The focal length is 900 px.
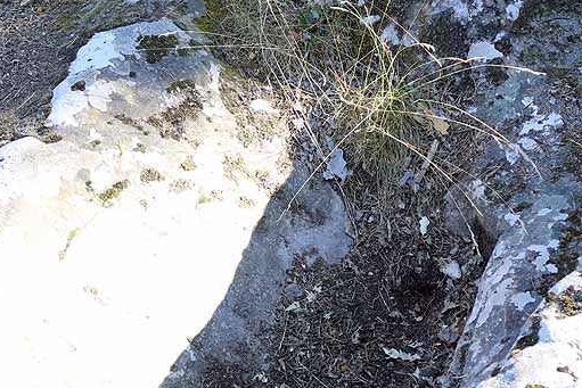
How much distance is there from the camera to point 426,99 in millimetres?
4447

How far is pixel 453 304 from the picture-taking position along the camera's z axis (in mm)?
3945

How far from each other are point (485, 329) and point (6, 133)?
232cm

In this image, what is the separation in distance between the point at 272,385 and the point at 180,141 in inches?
47.6

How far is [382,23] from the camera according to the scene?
4795mm

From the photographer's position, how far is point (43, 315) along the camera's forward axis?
3.58 meters

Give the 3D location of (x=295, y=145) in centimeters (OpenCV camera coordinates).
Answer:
(3, -24, 445)

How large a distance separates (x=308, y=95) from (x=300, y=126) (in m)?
0.21

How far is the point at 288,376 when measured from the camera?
3.87m

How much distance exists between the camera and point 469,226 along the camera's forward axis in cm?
407

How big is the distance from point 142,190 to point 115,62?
79 centimetres

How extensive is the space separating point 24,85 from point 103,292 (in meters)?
1.35

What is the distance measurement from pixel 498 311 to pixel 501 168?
2.95 feet

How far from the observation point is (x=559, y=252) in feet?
11.2

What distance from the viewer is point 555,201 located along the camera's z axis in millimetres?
3714

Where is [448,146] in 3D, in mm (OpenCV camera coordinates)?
(770, -234, 4337)

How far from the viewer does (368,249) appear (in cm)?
427

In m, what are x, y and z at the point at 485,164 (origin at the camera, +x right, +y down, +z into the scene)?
(0.91, -0.14, 4.14)
